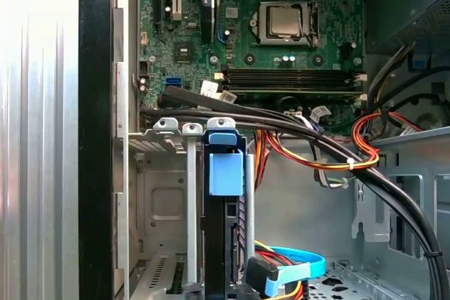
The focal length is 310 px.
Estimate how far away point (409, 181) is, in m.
0.267
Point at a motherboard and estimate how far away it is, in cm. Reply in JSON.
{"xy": [273, 44], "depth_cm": 32.7}
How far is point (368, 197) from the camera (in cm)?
29.0
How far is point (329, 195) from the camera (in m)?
0.350
